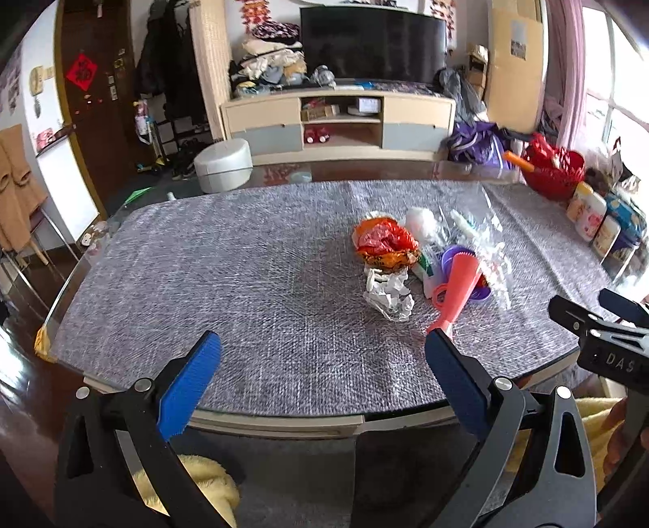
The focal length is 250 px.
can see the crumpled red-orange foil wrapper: yes
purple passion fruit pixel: purple passion fruit not visible
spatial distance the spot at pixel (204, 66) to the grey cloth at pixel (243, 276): 147.8 cm
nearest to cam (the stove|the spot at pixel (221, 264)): no stove in view
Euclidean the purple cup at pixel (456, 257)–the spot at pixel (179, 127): 221.1 cm
